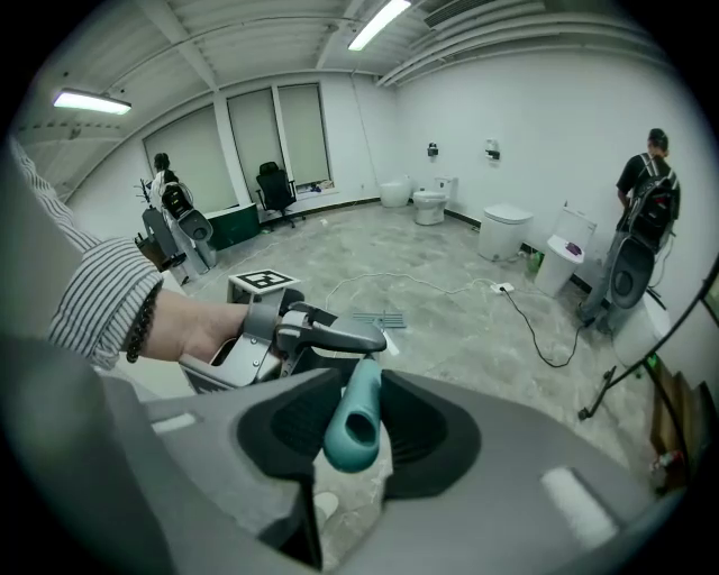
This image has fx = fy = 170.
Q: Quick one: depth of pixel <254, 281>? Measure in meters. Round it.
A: 0.18 m
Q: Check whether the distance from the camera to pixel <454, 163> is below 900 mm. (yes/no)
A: no
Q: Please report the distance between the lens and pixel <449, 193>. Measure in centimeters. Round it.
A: 212 cm
